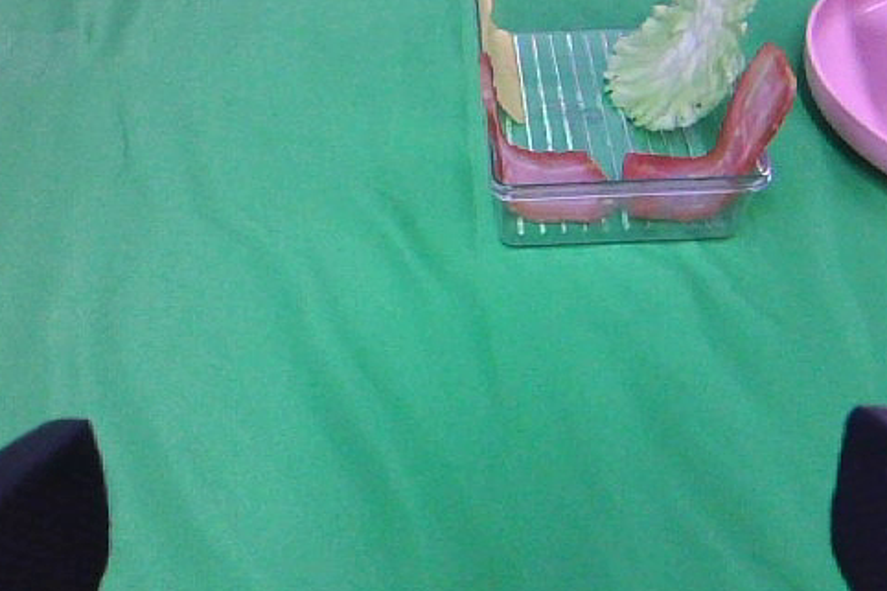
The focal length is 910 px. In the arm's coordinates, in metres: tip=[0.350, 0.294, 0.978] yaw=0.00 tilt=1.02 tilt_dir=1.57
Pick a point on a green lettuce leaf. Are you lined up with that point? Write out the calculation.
Green lettuce leaf: pixel (670, 70)
Where the gripper would land if lowered straight down: below the image
Offset right in the image: about 0.118 m
Offset up in the image: about 0.333 m
Image right, in the arm's axes = (cos(yaw), sin(yaw)) = (cos(0.00), sin(0.00)) = (1.000, 0.000)
Image up, in the arm's axes = (-sin(yaw), cos(yaw)) = (0.000, 1.000)
Move = offset right * image right + offset up * image up = 0.118 * (1.000, 0.000) + 0.333 * (0.000, 1.000) = (0.118, 0.333) m
Goal = tip + move = (0.350, 0.294) + (0.118, 0.333) = (0.468, 0.627) m
Distance to move = sqrt(0.118^2 + 0.333^2) = 0.353 m
Lined up (within 0.02 m)? 0.353 >= 0.02, so no
